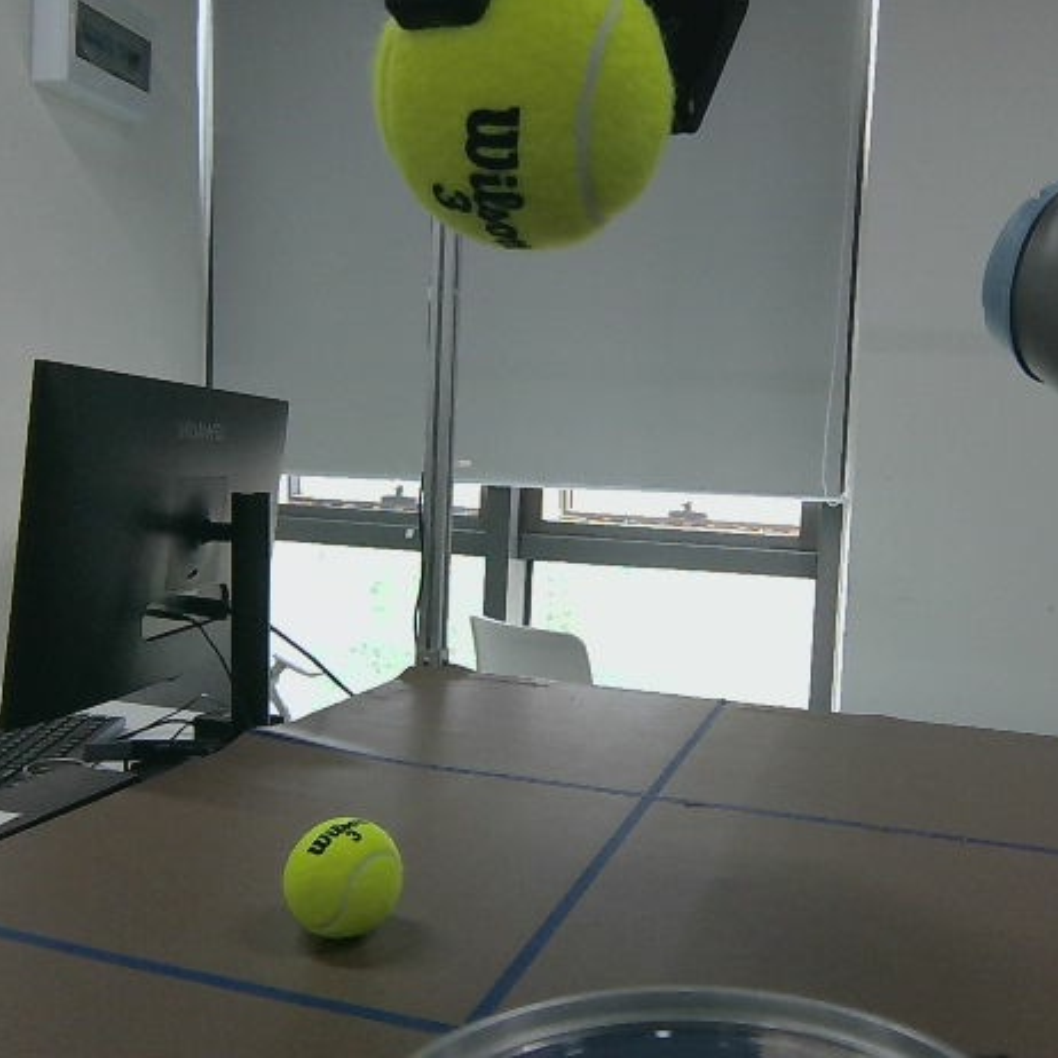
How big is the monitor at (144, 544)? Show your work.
Physical span ~ 31.7 cm
Edges: (134, 697), (156, 381)
Span in the image = sqrt((156 - 134)**2 + (697 - 381)**2) = 317 px
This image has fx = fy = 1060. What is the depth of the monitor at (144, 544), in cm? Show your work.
Distance = focal length * physical span / span in the image = 1060 * 31.7 / 317 = 106.0 cm
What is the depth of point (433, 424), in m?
1.37
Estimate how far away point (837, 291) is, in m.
2.51
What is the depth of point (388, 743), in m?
1.03
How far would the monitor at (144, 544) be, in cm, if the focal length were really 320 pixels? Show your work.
Distance = focal length * physical span / span in the image = 320 * 31.7 / 317 = 32.0 cm
